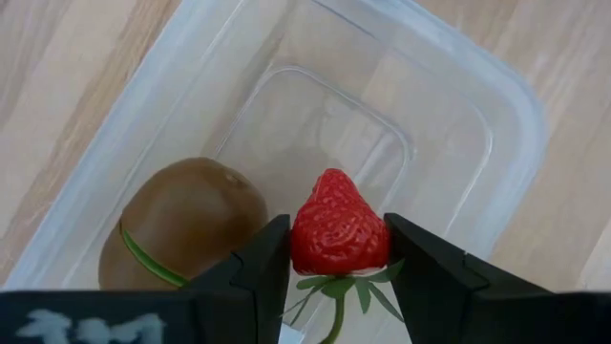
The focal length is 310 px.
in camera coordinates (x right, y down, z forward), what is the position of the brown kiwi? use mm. -41, 15, 111
